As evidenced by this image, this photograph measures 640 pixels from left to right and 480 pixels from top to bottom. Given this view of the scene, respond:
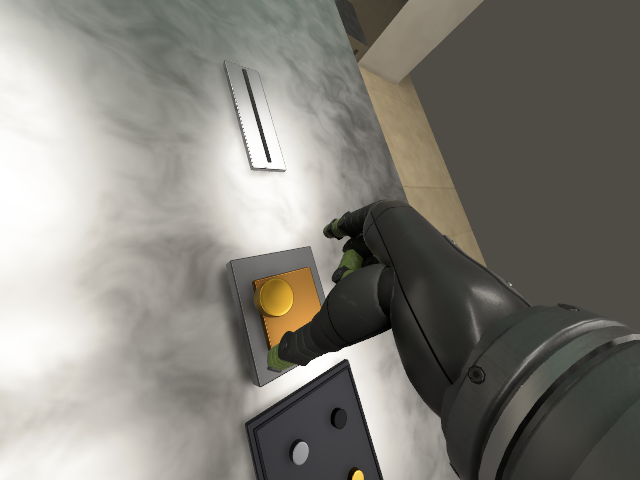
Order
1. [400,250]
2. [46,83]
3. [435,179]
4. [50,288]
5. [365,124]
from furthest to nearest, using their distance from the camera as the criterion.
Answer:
[435,179] → [365,124] → [46,83] → [50,288] → [400,250]

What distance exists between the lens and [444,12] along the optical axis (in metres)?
2.255

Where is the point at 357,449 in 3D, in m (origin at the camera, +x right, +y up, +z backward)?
(0.041, -0.230, -0.257)

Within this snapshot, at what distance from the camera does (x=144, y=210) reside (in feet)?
0.700

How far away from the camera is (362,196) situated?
41.2 centimetres

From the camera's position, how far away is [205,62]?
30.1 centimetres

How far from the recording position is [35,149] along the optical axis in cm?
18.3

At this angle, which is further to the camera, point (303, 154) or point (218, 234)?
point (303, 154)

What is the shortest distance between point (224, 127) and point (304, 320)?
250 mm

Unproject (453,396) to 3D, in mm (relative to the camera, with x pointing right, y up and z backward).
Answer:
(35, -41, -62)

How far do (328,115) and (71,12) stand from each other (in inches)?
12.76

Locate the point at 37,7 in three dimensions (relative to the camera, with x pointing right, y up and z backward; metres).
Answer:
(-0.256, 0.210, -0.212)

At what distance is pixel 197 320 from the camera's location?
21.2cm

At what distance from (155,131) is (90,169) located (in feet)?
0.231

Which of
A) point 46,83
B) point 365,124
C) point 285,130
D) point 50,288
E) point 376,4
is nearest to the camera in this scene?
point 50,288

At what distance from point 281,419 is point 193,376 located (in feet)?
0.302

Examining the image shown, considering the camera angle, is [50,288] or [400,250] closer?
[400,250]

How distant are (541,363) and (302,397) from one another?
238 mm

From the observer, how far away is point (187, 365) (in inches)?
7.81

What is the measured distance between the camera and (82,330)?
0.554 ft

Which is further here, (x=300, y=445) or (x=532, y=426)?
(x=300, y=445)

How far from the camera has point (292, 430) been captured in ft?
0.735

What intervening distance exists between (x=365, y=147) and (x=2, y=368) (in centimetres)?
50.5
